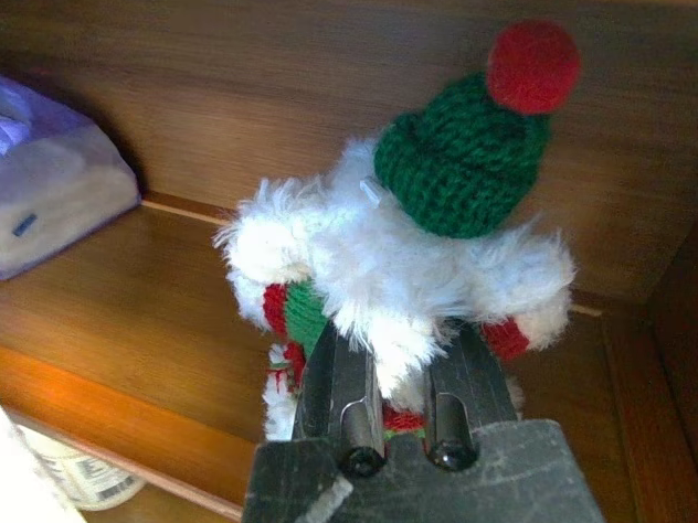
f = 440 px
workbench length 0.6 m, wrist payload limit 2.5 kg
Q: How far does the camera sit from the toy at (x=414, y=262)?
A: approx. 0.085 m
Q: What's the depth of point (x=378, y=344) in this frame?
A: approx. 0.080 m
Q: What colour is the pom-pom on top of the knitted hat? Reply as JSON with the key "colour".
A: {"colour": "red"}
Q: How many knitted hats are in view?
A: just one
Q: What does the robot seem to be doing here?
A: grasping a fluffy plush toy on a shelf
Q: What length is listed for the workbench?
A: 0.6 m
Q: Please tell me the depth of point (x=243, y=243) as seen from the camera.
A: approx. 0.109 m
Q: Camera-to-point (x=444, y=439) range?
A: approx. 0.067 m
